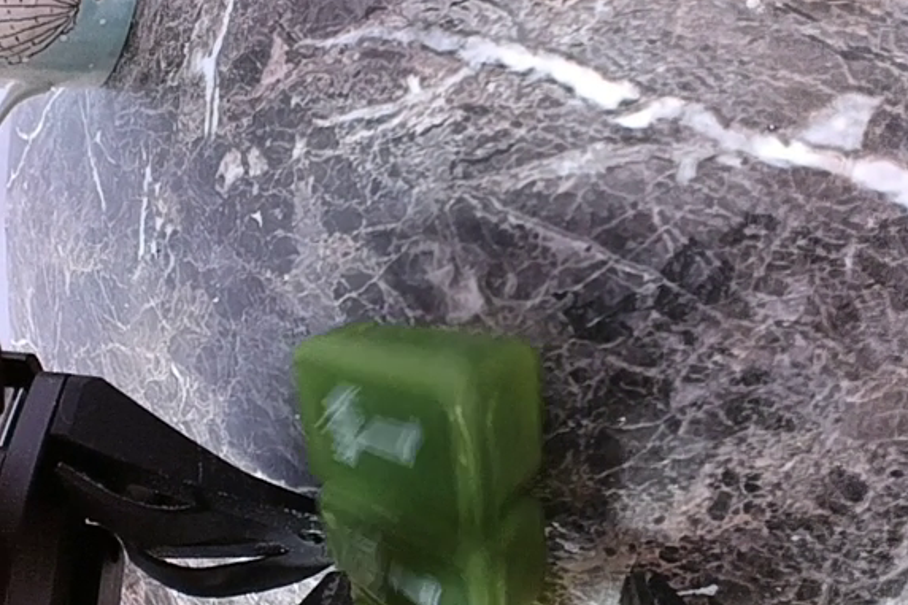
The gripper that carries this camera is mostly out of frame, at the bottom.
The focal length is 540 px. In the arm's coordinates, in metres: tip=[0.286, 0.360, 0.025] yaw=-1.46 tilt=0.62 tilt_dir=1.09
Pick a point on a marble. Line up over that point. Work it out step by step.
Marble: at (711, 170)
Spot straight below the gripper: (491, 599)
Error right in the picture ≈ 0.034 m
Error up in the picture ≈ 0.078 m
Picture right, in the arm's axes = (cos(yaw), sin(yaw)) = (cos(-1.46), sin(-1.46)) = (0.111, -0.994)
Picture up, in the arm's axes = (-sin(yaw), cos(yaw)) = (0.994, 0.111)
Move = error right × picture right + error up × picture up = 0.034 × (0.111, -0.994) + 0.078 × (0.994, 0.111) = (0.081, -0.025) m
Target = tip + move = (0.286, 0.360) + (0.081, -0.025) = (0.367, 0.335) m
Length of the move = √(0.081² + (-0.025)²) = 0.085 m
Lined up already (within 0.02 m)? 0.085 ≥ 0.02, so no
